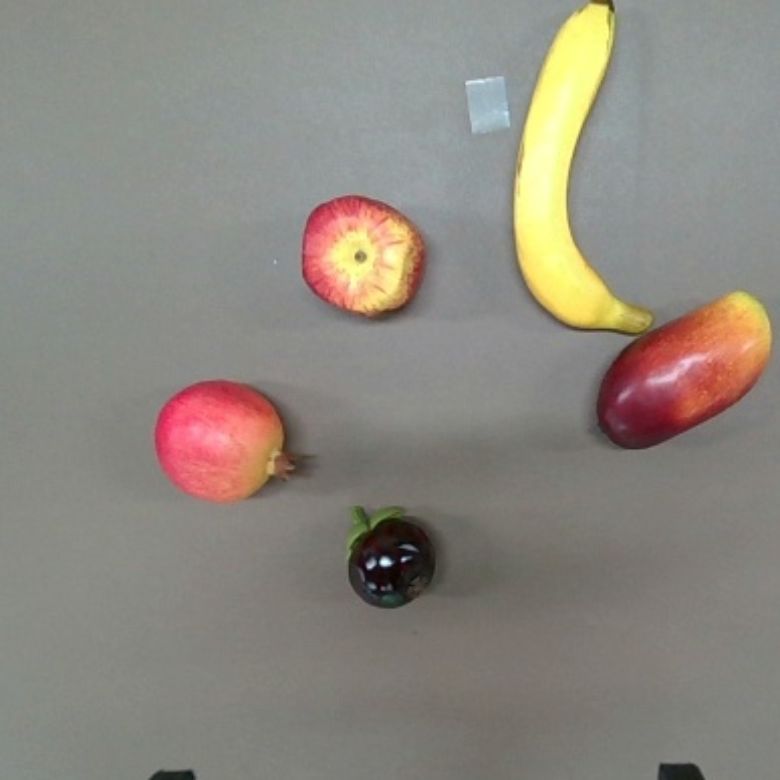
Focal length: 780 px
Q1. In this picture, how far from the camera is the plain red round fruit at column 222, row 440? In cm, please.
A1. Approximately 46.9 cm.

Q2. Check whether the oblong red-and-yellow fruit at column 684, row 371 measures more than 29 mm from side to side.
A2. yes

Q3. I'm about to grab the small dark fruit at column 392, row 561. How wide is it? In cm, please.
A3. Around 5.7 cm across.

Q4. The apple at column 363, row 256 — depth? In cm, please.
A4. The camera is 44.3 cm from the apple at column 363, row 256.

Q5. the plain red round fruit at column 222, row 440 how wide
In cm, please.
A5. My estimate is 7.9 cm.

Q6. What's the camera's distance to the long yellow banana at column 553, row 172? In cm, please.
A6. I'd say 45.3 cm.

